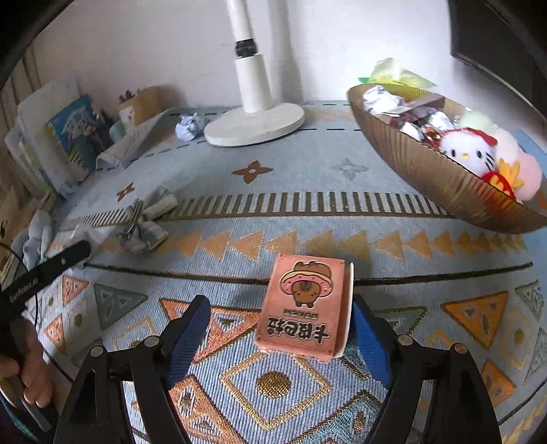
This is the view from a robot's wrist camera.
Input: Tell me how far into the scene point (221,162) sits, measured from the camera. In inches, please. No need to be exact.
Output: 9
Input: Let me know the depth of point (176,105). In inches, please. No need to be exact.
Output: 14
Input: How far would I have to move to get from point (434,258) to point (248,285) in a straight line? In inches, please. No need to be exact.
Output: 5
